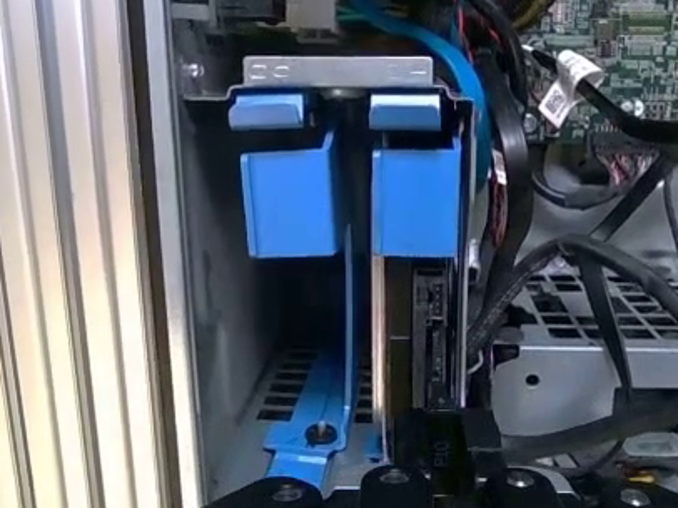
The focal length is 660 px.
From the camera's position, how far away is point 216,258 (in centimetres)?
19.0

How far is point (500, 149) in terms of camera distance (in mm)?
187

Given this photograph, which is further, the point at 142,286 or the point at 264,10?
the point at 142,286

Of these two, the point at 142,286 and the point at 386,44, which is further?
the point at 142,286

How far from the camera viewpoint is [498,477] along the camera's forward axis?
121 millimetres

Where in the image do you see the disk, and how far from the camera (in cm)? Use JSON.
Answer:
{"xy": [411, 201], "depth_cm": 15.7}

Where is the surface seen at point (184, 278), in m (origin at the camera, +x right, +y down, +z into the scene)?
(-0.037, 0.006, 0.161)

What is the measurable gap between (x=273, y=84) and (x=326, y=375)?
13.2cm

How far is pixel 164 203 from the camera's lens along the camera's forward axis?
152 millimetres

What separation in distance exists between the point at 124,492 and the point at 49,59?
228mm

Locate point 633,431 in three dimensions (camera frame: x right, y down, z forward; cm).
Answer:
(9.8, 5.9, 21.5)

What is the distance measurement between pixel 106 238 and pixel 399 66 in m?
0.226

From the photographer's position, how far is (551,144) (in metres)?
0.286

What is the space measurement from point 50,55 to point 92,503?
23.6cm

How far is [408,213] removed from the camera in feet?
0.517

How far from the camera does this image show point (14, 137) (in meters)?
0.325

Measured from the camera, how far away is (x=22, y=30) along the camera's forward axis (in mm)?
312

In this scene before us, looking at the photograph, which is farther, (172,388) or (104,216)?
(104,216)
